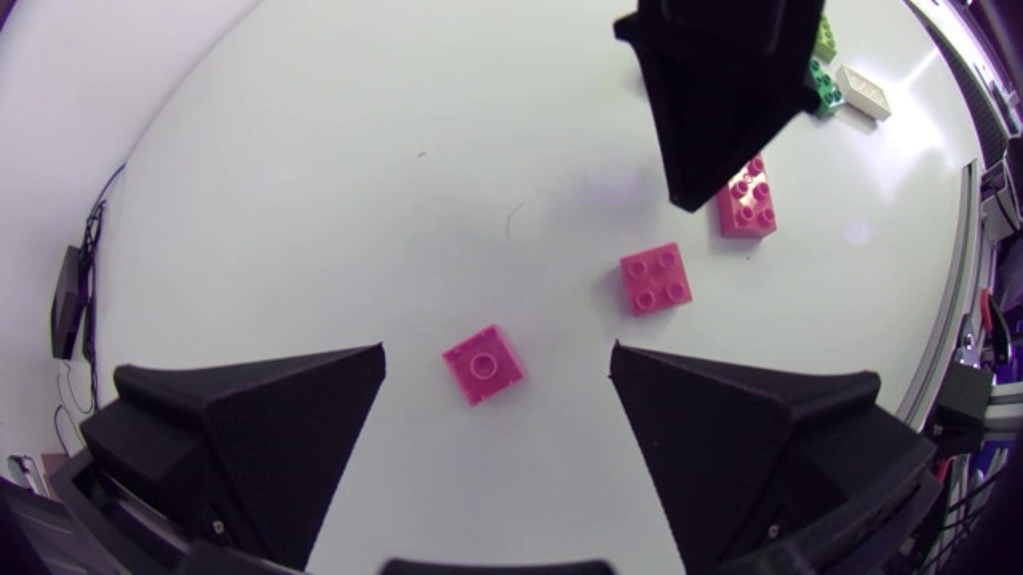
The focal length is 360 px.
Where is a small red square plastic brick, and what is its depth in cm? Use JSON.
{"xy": [481, 360], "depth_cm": 17.7}
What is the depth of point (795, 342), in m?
0.162
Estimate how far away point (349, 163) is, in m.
0.244
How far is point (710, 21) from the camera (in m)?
0.066
